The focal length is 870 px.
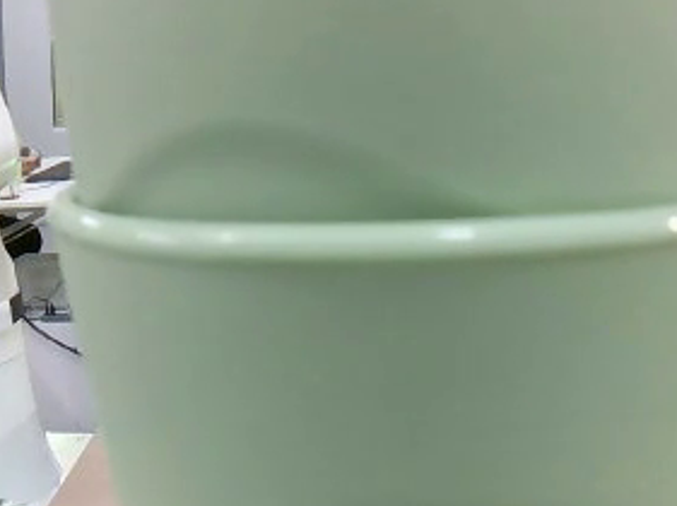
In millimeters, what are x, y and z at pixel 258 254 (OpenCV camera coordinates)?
(-6, 0, 61)

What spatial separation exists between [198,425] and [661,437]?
1.48 inches

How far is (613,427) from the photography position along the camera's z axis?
63mm

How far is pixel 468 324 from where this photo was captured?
0.060 m

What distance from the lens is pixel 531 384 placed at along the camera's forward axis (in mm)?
61

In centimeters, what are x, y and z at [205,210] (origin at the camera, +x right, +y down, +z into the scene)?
(-1.0, -0.3, 6.5)

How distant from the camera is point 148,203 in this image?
6.8 centimetres

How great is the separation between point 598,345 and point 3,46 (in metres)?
6.633

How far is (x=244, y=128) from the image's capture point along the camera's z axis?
0.062 m

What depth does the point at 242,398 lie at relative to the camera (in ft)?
0.215

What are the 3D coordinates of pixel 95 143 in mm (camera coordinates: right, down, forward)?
(-20, -9, 70)

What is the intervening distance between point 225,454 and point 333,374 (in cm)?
1.3

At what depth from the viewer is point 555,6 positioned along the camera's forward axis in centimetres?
5.6

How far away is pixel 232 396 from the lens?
66 mm

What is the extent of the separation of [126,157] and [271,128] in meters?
0.014

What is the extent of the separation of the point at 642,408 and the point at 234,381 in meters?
0.032

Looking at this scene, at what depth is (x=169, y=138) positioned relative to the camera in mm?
65
